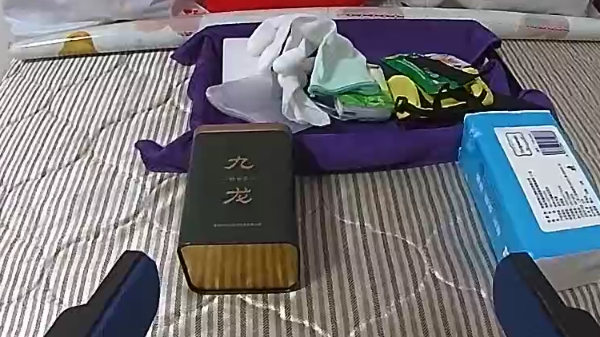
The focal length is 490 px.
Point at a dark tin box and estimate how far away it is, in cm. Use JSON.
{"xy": [243, 207], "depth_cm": 32.4}
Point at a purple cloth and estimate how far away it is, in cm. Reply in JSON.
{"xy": [375, 143], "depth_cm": 42.5}
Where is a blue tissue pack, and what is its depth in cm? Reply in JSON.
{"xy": [539, 191], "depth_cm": 34.7}
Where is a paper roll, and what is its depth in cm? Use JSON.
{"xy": [567, 29], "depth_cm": 62.7}
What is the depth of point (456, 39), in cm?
58.2
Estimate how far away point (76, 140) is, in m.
0.462
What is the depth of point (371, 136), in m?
0.425
